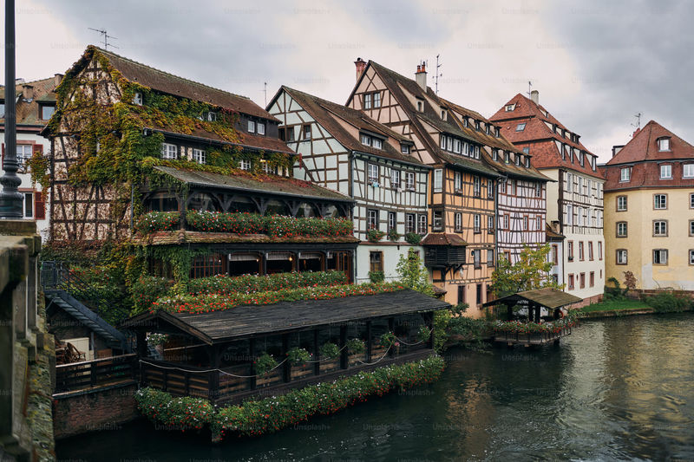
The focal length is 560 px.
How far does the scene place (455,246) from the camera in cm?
3259

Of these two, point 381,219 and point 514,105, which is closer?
point 381,219

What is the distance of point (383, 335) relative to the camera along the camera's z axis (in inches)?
888

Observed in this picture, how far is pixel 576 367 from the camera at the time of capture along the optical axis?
26.9 m

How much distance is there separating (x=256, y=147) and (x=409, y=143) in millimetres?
10425

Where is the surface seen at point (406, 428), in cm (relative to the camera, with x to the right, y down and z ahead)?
(195, 649, 1833)

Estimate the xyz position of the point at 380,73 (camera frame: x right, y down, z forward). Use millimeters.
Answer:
(2137, -10100, 35750)

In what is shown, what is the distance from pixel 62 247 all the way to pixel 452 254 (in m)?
20.4

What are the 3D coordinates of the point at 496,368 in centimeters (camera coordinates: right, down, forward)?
(709, 654, 2648)

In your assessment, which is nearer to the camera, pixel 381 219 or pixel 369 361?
pixel 369 361

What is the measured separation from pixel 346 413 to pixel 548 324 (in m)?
16.1

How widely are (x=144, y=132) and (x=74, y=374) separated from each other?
9.94 meters

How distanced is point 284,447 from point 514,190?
28.9m

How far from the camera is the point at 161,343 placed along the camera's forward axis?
20656 millimetres

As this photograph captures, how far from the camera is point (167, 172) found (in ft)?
70.6

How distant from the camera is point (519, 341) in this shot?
30.6m

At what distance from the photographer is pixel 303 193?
25906 millimetres

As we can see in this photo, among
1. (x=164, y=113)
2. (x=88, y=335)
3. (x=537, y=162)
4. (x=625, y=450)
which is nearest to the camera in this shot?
(x=625, y=450)

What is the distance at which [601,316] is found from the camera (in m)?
43.1

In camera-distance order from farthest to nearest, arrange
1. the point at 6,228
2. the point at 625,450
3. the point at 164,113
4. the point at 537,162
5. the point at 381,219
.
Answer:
1. the point at 537,162
2. the point at 381,219
3. the point at 164,113
4. the point at 625,450
5. the point at 6,228

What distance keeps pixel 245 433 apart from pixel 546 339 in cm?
1969

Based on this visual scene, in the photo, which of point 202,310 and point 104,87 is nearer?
point 202,310

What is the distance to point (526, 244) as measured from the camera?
40188mm
